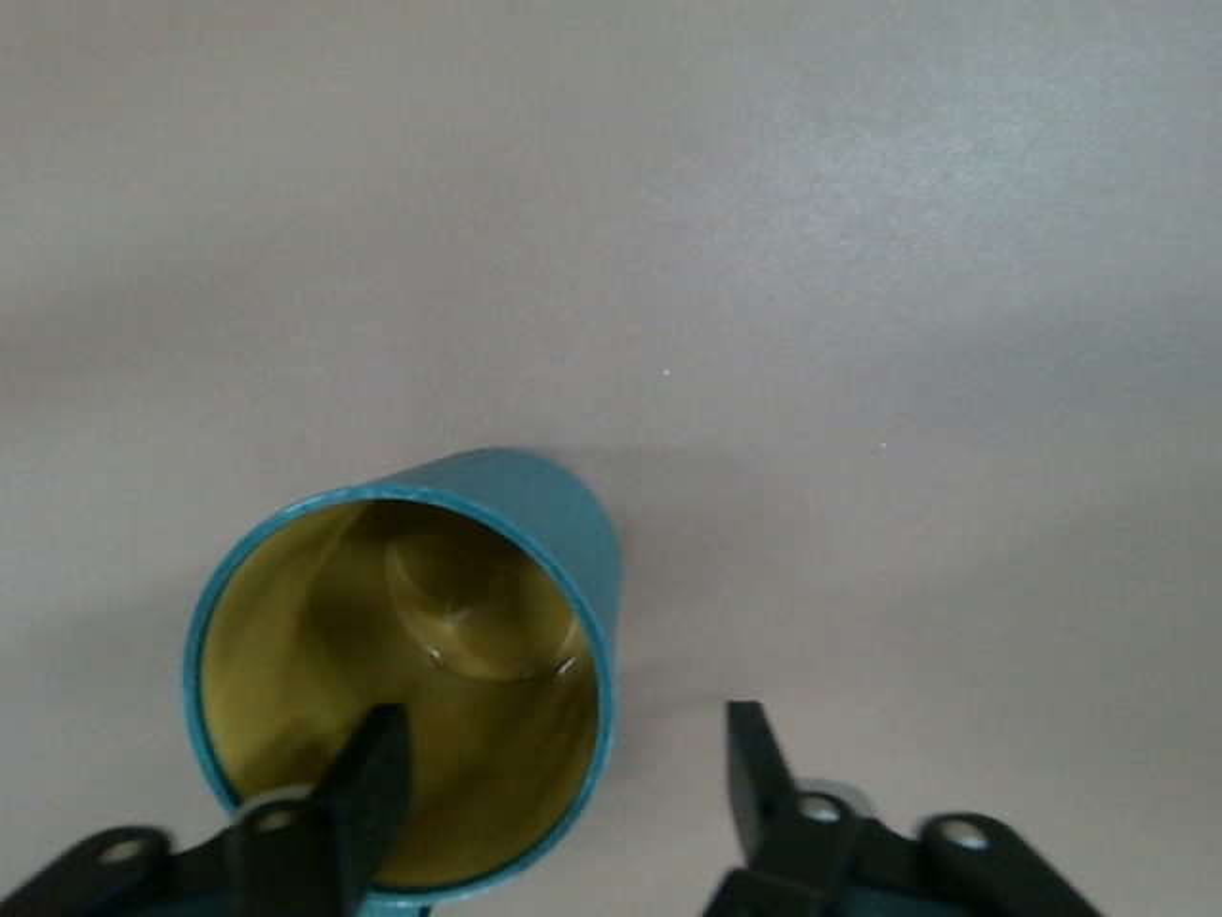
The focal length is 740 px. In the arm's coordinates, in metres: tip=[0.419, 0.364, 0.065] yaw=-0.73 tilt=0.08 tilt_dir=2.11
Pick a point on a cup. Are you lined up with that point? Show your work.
Cup: pixel (510, 654)
Going straight down, the gripper lands at: (571, 714)
Offset right in the image ≈ -0.023 m
Offset up in the image ≈ -0.002 m
Image right, in the arm's axes = (cos(yaw), sin(yaw)) = (cos(-0.73), sin(-0.73)) = (0.745, -0.667)
Image up, in the arm's axes = (-sin(yaw), cos(yaw)) = (0.667, 0.745)
Move = offset right × image right + offset up × image up = -0.023 × (0.745, -0.667) + (-0.002) × (0.667, 0.745) = (-0.018, 0.014) m
Target = tip + move = (0.419, 0.364) + (-0.018, 0.014) = (0.401, 0.378) m
Length of the move = √((-0.018)² + 0.014²) = 0.023 m
Lined up (within 0.02 m)? 0.023 ≥ 0.02, so no
